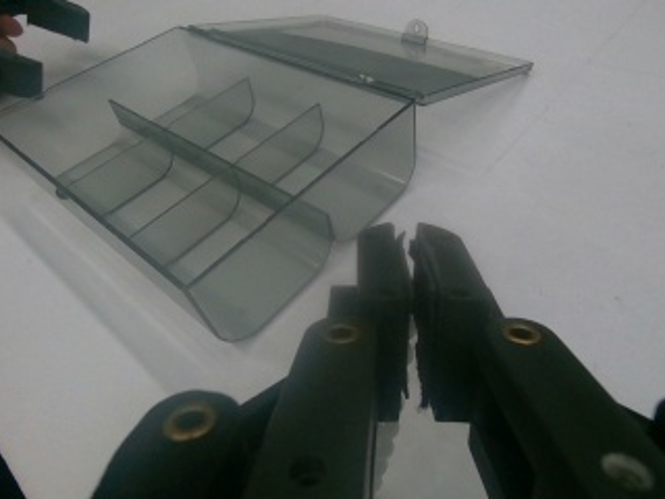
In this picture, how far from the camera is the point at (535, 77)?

It's roughly 27 centimetres from the lens.

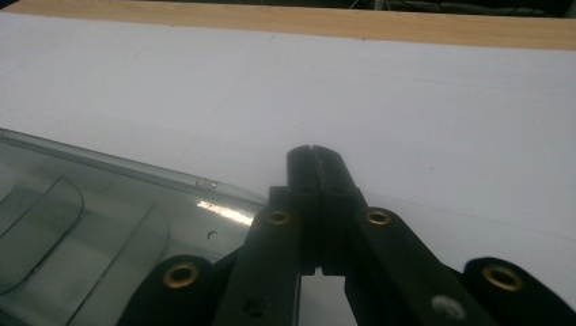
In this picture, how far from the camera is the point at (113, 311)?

It's roughly 13 centimetres from the lens.

